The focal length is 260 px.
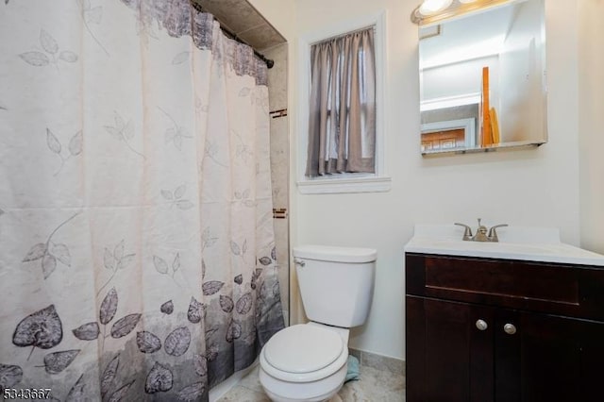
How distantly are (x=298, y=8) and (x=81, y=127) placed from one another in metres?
1.62

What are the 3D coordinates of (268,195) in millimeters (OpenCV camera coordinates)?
(-214, -33, 1672)

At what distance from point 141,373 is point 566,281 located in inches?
62.4

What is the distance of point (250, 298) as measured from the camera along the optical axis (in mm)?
1495

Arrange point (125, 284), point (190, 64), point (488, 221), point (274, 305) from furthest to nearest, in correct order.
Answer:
point (274, 305) > point (488, 221) > point (190, 64) > point (125, 284)

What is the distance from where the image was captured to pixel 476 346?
1.01 meters

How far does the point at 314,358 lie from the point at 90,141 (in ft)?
3.71

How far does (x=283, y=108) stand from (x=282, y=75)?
22cm

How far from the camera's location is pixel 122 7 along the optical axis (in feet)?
3.06

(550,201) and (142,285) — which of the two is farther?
(550,201)

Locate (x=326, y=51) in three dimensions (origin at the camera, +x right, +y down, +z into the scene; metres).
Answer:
(0.16, -0.97, 1.70)

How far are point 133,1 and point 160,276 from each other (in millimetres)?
1043

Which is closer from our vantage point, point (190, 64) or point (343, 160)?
point (190, 64)

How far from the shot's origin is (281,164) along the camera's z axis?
5.74 feet

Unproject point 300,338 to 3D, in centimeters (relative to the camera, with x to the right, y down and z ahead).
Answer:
(-1, 63, 121)

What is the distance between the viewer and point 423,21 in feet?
4.69

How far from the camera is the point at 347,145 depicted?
1.60 metres

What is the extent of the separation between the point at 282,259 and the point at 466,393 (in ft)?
3.65

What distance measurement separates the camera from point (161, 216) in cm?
105

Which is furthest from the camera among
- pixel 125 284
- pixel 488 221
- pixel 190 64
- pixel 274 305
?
pixel 274 305

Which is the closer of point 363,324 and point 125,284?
point 125,284

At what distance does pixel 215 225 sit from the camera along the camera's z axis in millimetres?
1297

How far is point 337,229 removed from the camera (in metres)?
1.69
